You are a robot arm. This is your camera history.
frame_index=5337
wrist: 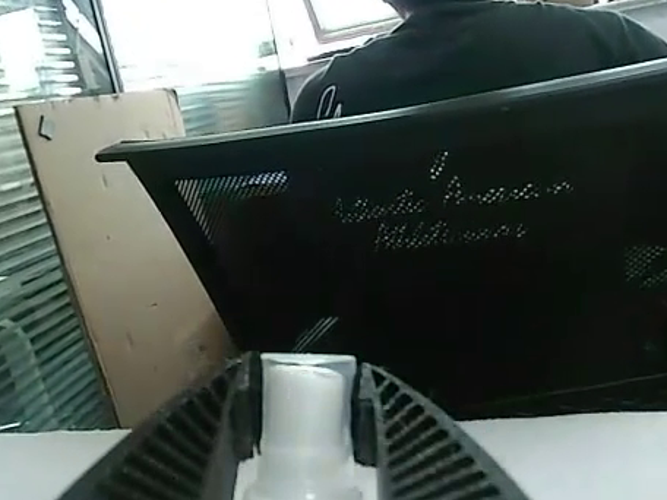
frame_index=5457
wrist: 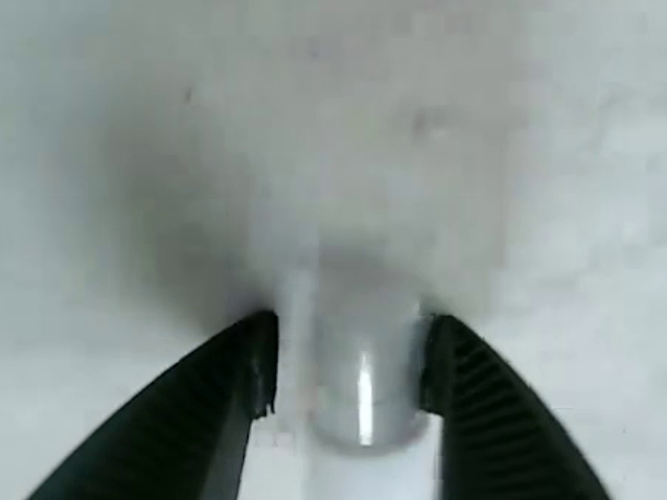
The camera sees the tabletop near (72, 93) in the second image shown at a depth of 0.127m.
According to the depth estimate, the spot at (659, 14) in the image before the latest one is 1.950m from the camera.
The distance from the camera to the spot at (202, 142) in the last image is 0.133m.
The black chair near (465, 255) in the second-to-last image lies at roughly 0.501m from the camera.
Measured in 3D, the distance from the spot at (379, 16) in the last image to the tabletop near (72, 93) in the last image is 0.060m.
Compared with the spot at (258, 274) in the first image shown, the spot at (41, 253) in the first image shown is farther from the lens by 0.563m.
